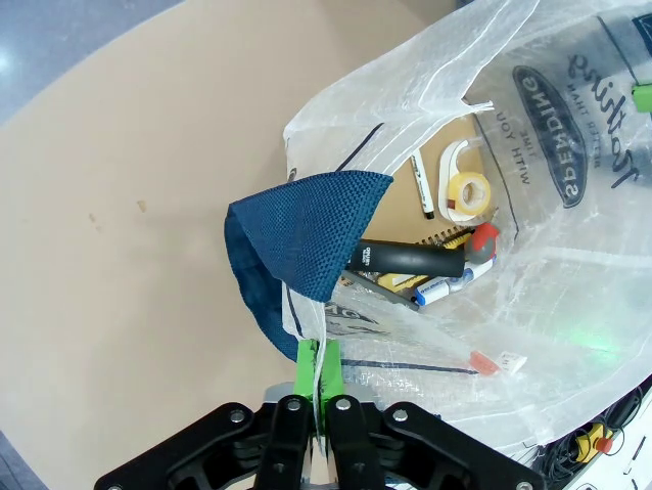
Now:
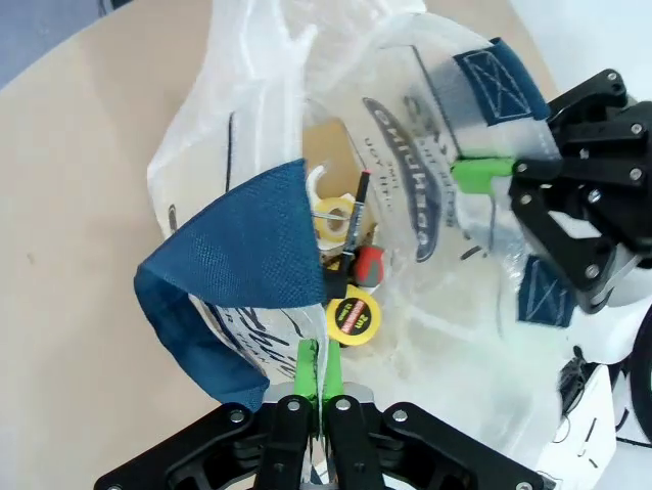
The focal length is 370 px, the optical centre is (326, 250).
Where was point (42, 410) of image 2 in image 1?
[127, 366]
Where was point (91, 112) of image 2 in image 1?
[223, 66]
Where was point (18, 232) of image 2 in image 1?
[131, 176]
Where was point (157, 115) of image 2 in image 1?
[293, 77]
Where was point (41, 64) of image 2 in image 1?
[167, 15]
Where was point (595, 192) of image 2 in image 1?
out of view
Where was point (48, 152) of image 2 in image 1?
[173, 100]
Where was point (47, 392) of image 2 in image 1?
[137, 346]
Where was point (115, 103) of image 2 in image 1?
[250, 61]
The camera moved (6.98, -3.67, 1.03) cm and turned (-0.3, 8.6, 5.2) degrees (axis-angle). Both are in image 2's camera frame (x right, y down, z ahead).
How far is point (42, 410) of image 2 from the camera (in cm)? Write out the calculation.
Match in image 1: (127, 366)
Lens distortion: too large to triangulate
Depth ~ 30.1 cm
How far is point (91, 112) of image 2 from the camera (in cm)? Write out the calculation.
Match in image 1: (223, 66)
Lens distortion: too large to triangulate
Depth ~ 31.0 cm
